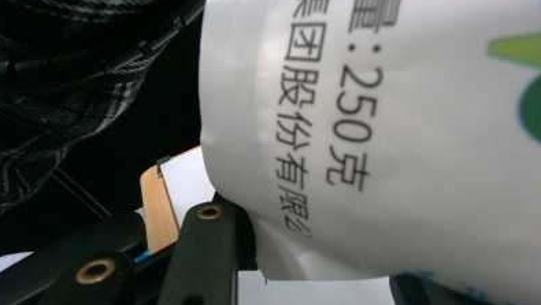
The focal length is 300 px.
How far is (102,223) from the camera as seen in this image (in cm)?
40.1

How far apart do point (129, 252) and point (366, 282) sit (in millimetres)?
282

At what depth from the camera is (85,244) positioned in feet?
1.224

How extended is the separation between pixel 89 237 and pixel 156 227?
0.114m

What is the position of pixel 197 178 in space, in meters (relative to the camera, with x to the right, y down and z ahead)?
(-0.088, 0.032, 0.365)

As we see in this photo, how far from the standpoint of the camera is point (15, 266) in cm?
36.4

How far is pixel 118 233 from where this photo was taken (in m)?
0.377

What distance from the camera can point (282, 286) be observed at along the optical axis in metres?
0.204

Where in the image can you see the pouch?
[407, 121]

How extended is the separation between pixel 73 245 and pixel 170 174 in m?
0.146

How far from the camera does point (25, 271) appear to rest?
0.352 m

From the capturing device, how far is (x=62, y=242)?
38.4 cm

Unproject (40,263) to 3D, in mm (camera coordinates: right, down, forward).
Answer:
(-276, 133, 359)

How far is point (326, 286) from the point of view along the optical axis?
19.6 centimetres
